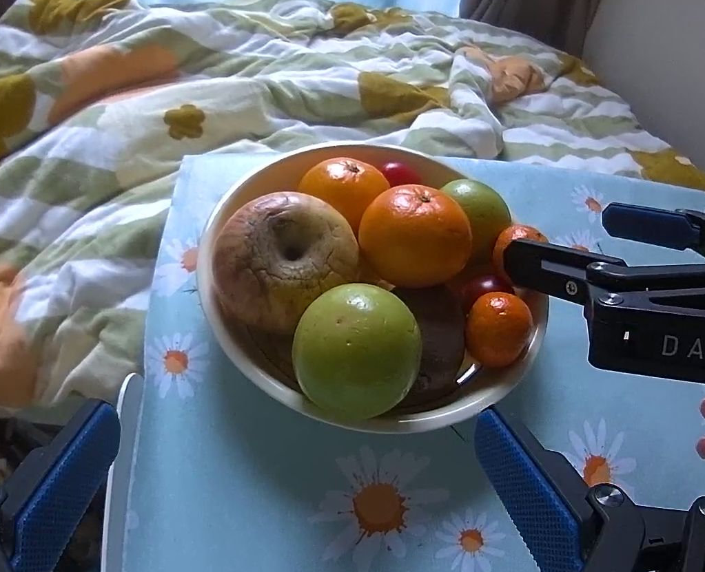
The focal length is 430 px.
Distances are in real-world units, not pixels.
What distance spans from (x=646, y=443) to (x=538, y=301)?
129mm

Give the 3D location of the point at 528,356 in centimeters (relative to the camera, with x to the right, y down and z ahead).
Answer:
(9.1, 3.5, 20.3)

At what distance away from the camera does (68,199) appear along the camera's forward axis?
50.3 centimetres

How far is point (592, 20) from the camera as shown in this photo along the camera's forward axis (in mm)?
1084

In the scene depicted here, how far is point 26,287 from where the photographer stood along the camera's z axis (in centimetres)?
42.6

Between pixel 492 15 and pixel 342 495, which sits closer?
pixel 342 495

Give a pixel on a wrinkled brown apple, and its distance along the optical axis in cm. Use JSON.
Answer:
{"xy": [281, 254], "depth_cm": 18.8}

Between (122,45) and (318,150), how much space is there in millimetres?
608

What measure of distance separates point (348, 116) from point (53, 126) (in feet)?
1.698

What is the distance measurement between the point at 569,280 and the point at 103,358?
0.427m

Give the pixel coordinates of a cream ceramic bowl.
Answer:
[227,205]

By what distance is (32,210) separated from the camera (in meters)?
0.475

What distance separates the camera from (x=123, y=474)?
0.533 feet

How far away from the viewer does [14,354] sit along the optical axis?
0.383 meters

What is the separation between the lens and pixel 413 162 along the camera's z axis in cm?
29.0

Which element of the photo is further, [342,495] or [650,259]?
[650,259]

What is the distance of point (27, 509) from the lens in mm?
55

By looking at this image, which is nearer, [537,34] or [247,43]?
[247,43]

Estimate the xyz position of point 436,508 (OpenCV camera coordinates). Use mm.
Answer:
(44, 109, 187)
